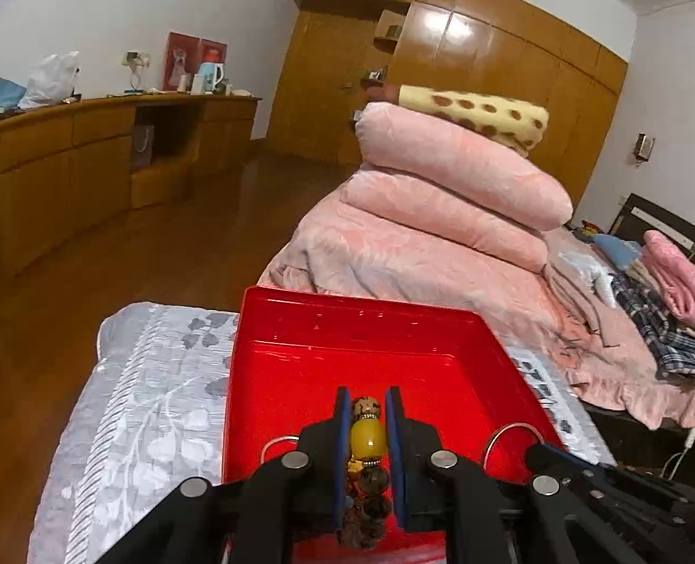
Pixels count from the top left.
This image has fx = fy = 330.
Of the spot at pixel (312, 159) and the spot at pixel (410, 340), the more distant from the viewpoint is the spot at pixel (312, 159).
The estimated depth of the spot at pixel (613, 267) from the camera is 1514 millimeters.
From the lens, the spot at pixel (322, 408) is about 277 millimeters away.
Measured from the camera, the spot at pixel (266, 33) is 2630 millimeters away.
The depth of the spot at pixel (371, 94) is 843 millimeters.
